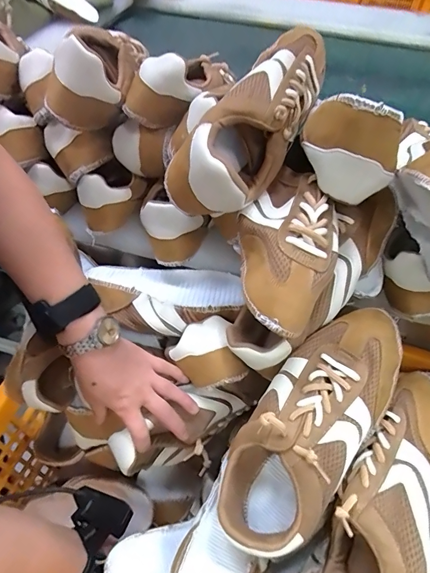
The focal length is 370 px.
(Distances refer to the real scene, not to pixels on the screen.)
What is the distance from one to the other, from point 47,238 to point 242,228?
0.603 ft

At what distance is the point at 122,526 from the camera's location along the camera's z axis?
1.379 ft

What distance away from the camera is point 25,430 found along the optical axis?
0.539 m

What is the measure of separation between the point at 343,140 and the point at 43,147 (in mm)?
372

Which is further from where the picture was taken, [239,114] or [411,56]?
[411,56]

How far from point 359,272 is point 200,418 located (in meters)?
0.246

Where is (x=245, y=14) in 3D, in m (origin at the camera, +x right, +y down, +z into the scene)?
(0.095, -0.835, 1.135)

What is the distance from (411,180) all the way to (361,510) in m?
0.284

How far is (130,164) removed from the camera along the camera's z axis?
0.461 meters

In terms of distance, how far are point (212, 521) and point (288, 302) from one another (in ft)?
0.781

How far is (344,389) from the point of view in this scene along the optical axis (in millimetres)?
335

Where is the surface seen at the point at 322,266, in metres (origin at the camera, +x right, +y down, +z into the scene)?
(0.092, -0.017, 0.317)

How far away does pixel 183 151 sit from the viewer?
1.070 feet

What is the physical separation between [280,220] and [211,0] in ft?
3.946

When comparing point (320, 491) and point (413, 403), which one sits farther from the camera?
point (413, 403)

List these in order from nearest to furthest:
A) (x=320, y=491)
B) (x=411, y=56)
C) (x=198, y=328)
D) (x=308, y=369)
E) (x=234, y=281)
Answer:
(x=320, y=491) → (x=308, y=369) → (x=198, y=328) → (x=234, y=281) → (x=411, y=56)

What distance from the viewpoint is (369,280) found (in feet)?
1.334

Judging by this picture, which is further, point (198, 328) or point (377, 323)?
point (198, 328)

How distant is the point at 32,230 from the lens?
336 millimetres

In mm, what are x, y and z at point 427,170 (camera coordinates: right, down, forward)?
(175, -95, 304)

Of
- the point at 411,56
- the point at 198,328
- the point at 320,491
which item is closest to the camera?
the point at 320,491

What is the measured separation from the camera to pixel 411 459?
0.328 meters

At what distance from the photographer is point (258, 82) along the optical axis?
32.1 centimetres
